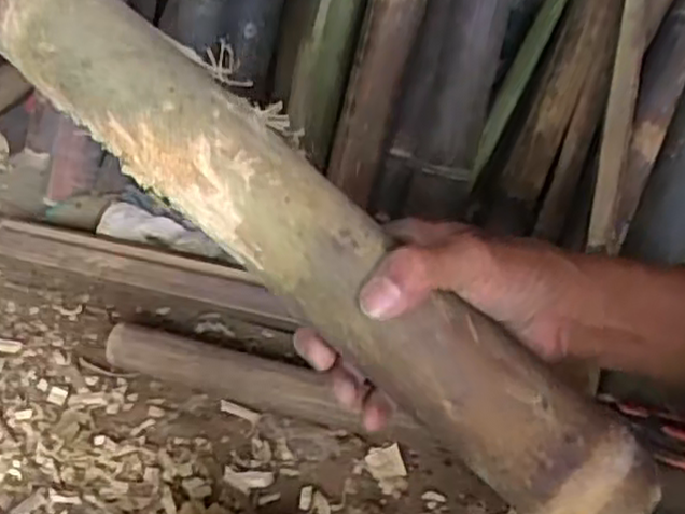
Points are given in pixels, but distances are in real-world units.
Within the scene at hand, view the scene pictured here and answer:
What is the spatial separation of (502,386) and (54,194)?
0.74 meters

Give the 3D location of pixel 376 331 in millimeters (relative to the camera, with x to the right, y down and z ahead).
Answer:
(15, 36, 390)

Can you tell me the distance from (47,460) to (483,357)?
0.43m

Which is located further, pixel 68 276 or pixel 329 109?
pixel 329 109

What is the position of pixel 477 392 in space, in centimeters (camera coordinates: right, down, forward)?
(6.2, 6.4, 38.7)

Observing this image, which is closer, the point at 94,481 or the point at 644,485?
the point at 644,485

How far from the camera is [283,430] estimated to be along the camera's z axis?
73.3cm

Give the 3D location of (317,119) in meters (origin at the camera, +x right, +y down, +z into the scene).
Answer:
(-0.032, -0.162, 0.961)

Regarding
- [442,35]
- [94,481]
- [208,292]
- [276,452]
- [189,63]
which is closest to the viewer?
[189,63]

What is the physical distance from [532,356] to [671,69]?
0.72 m

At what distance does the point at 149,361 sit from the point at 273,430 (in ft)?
0.43

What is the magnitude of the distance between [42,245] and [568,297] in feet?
1.96

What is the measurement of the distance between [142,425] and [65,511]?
0.388 feet

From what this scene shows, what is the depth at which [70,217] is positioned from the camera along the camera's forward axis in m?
0.92

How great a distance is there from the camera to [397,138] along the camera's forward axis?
3.309 feet

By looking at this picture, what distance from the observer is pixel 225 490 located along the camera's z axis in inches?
26.10

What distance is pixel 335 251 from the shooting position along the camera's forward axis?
392 millimetres

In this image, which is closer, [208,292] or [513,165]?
[208,292]

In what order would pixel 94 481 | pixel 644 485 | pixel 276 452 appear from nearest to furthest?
1. pixel 644 485
2. pixel 94 481
3. pixel 276 452

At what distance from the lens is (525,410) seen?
1.265ft

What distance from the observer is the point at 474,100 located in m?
0.85

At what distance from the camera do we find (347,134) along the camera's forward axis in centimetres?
91.2

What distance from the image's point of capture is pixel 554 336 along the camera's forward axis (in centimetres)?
41.9
